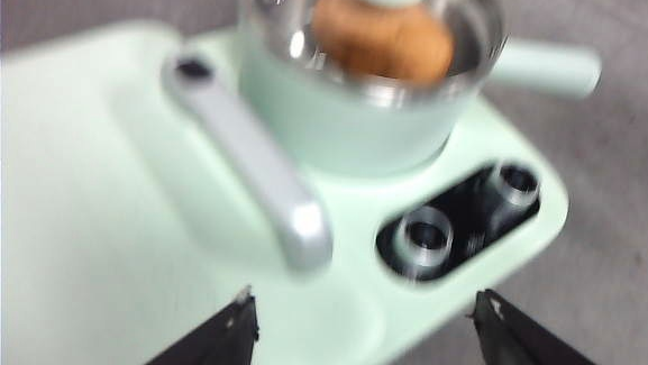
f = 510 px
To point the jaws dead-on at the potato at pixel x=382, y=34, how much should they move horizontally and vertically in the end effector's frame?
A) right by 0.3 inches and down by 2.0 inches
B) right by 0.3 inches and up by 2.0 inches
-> B
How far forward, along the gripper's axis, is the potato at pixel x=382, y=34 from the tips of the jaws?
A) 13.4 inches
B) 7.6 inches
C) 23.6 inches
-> B
